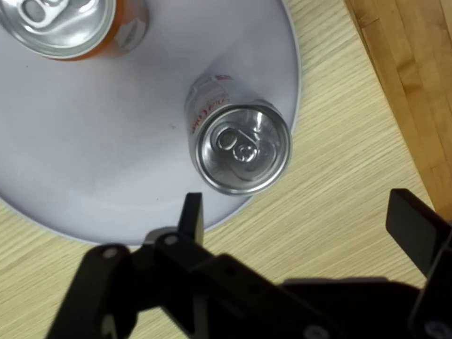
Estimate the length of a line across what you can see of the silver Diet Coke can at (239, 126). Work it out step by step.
Physical size ~ 5.2 cm
Opposite edges: (203, 178), (260, 97)
Size in the image = sqrt((260 - 203)**2 + (178 - 97)**2) = 99 px
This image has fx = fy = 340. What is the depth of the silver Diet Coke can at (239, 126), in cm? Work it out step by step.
Distance = focal length * physical size / size in the image = 340 * 5.2 / 99 = 17.9 cm
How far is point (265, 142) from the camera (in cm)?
18.5
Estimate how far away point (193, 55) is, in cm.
26.2
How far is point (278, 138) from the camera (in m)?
0.186
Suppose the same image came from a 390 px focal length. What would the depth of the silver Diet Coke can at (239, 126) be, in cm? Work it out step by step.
Distance = focal length * physical size / size in the image = 390 * 5.2 / 99 = 20.5 cm
